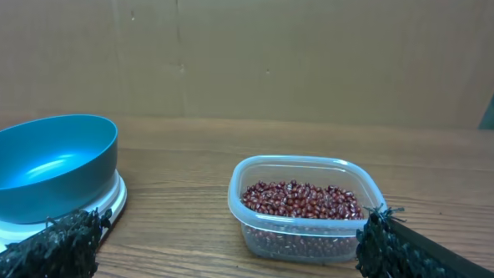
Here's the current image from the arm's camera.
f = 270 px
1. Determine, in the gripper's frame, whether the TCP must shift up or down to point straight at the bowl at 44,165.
down
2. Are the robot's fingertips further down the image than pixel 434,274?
no
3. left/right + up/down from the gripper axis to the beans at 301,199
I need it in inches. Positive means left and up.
[-3.1, -5.4]
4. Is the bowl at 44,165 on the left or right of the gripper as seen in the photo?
left
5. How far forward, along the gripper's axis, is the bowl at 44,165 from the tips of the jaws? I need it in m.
0.245
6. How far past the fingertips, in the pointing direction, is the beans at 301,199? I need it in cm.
18.0
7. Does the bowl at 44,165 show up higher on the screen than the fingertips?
yes
